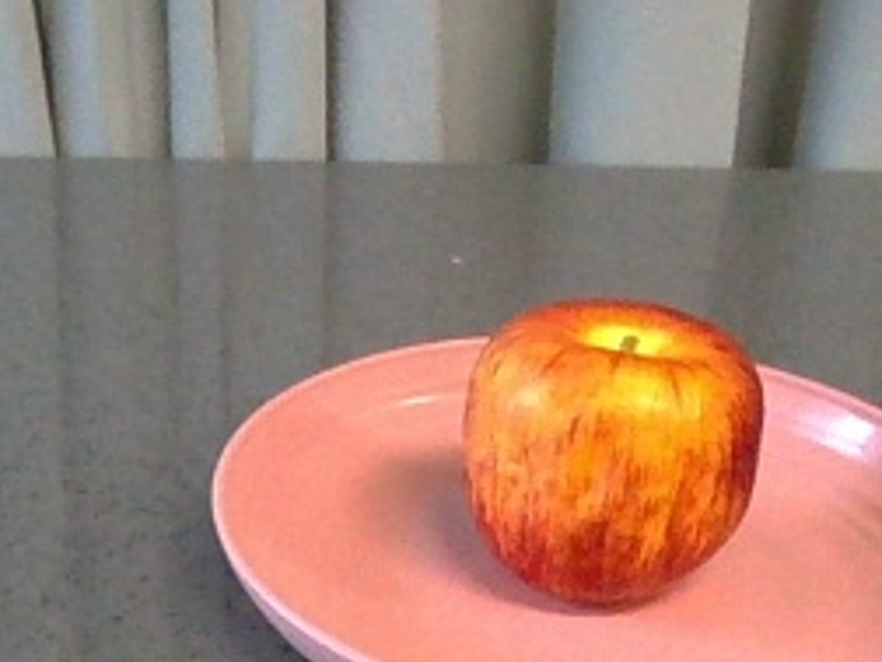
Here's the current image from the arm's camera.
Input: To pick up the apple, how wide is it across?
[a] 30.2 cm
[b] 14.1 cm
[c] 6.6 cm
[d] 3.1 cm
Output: c
